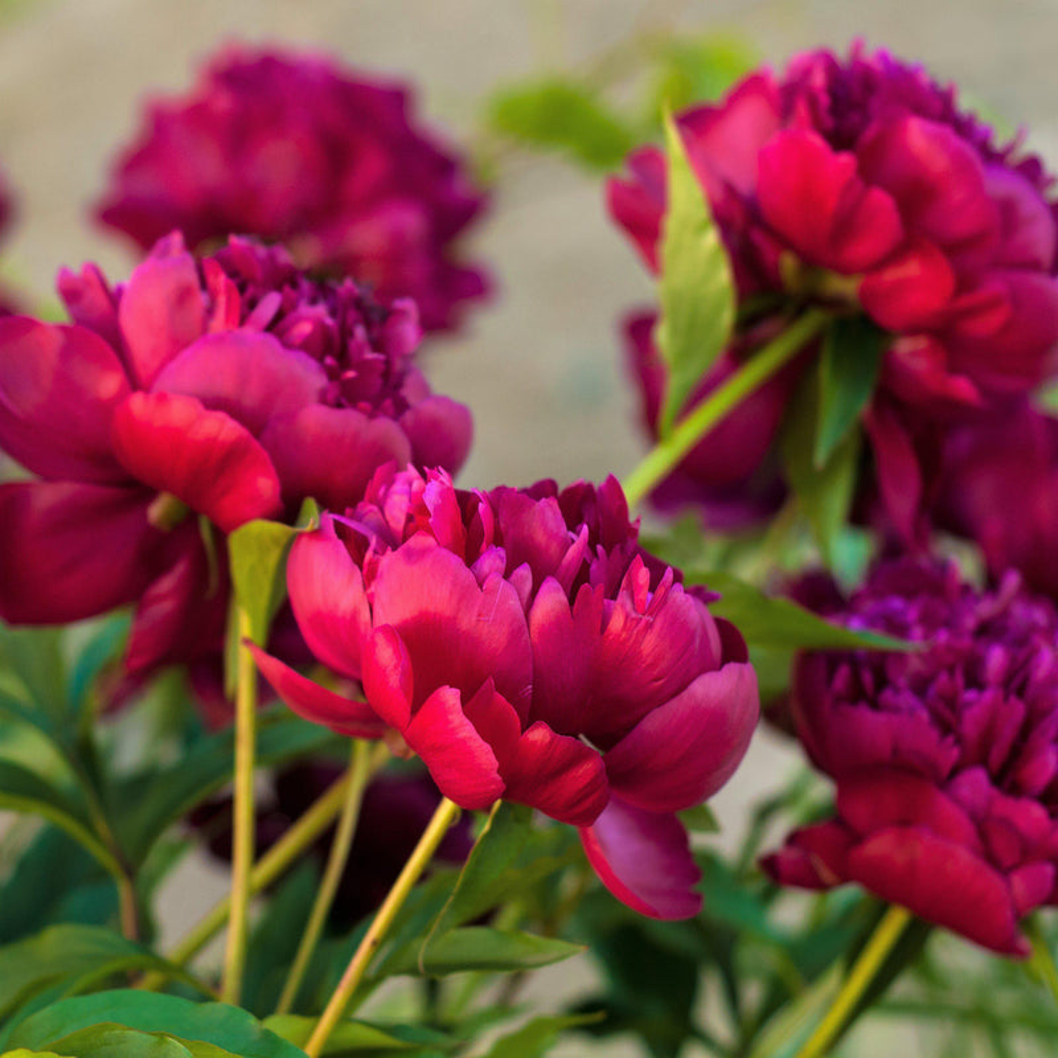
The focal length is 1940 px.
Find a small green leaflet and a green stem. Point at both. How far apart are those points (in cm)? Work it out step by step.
Small green leaflet: at (691, 282), depth ≈ 56.7 cm
Green stem: at (241, 817), depth ≈ 50.7 cm
Offset across the image ≈ 19.2 cm
Depth offset = 56.7 − 50.7 = 6.0 cm
Total distance = √(offset across the image² + depth offset²) = √(19.2² + 6.0²) = 20.1 cm
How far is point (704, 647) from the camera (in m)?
0.436
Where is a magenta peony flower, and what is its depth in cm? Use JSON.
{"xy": [528, 661], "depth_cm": 42.2}
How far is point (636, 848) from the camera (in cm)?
46.2
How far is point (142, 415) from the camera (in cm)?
47.7
